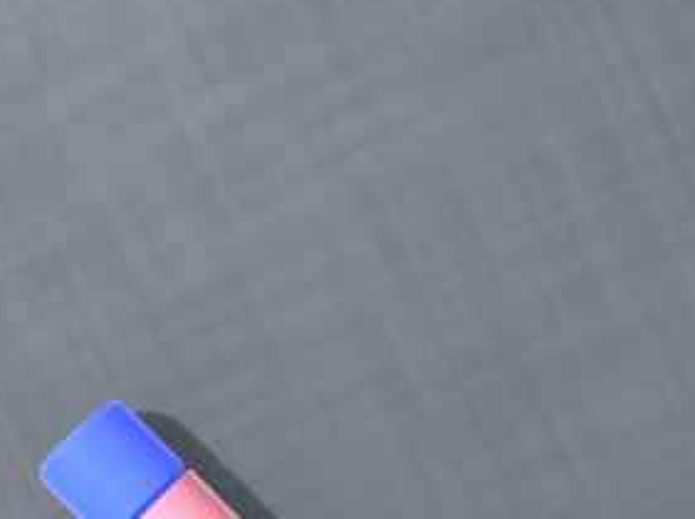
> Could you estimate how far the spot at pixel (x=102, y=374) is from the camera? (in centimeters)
The spot at pixel (x=102, y=374) sits about 12.8 cm away.
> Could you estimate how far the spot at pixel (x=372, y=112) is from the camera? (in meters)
I'd estimate 0.121 m.
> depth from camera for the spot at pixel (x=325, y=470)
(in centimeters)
I'd say 12.5 cm.
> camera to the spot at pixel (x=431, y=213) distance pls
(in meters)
The camera is 0.121 m from the spot at pixel (x=431, y=213).
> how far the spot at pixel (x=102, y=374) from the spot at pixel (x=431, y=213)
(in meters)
I get 0.052 m.
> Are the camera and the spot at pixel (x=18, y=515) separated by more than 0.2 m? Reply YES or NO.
NO
